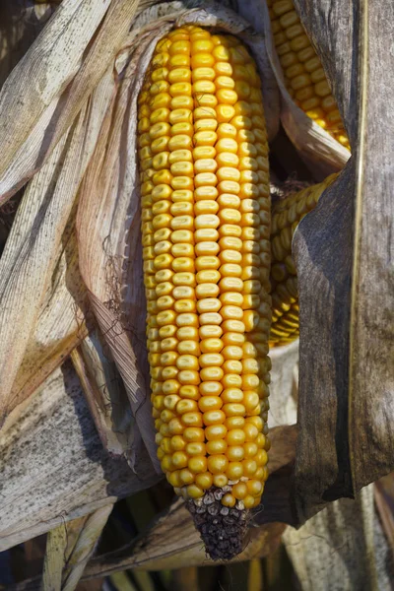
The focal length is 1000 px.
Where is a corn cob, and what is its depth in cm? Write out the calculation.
Location: (209, 274)
Opposite edges: (193, 26), (217, 558)
Span in pixels = √((217 - 193)² + (558 - 26)²) = 533 px
Actual span ≈ 19.9 cm
Distance = focal length × actual span / span in pixels = 1000 × 19.9 / 533 = 37.3 cm
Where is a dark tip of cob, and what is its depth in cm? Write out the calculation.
Location: (219, 524)
Opposite edges: (205, 492), (233, 557)
Span in pixels = √((233 - 205)² + (557 - 492)²) = 71 px
Actual span ≈ 2.5 cm
Distance = focal length × actual span / span in pixels = 1000 × 2.5 / 71 = 35.2 cm
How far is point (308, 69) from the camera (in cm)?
40.6
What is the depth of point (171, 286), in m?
0.370
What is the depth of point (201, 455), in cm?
35.5
